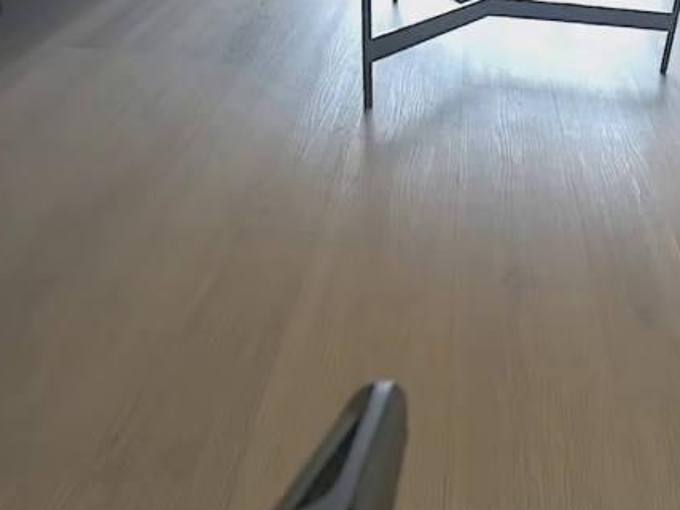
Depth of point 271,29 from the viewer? 1767 mm.
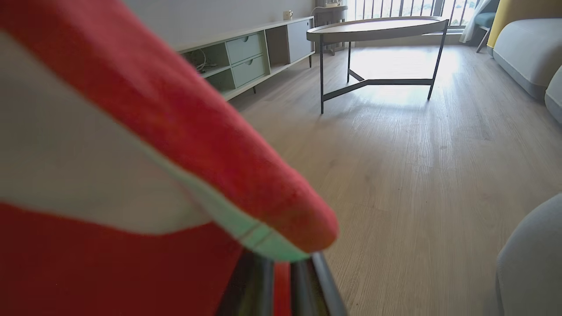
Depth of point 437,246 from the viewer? 584 mm.
